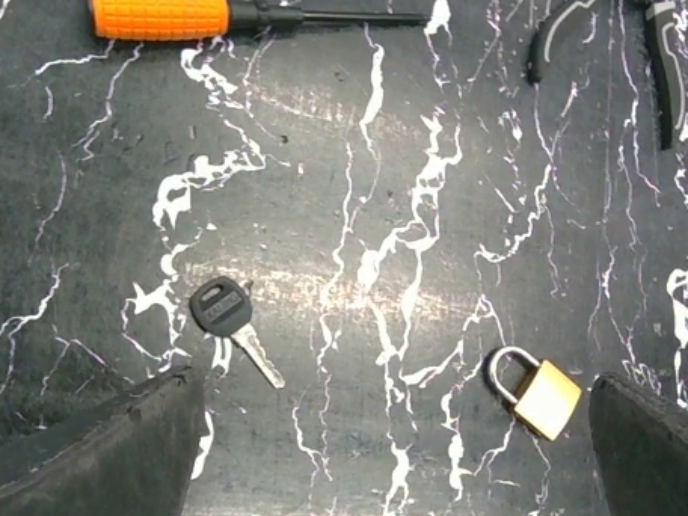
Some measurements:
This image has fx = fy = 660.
Looking at this photo's reflection in a mirror, which side of the picture is the key at pixel (218, 304) on, left or right? -> right
To push the padlock at pixel (542, 406) away from the gripper, which side of it should your hand go on, right or left, as seen from the camera? -> left
Suppose this picture is shown in an ordinary, unmirrored preview. Does the key at pixel (218, 304) appear on the left or right side of the padlock at pixel (542, 406)? -> left
If the gripper ignored the item closer to the image's bottom edge, which of the key at pixel (218, 304) or the padlock at pixel (542, 406) would it pick? -> the key
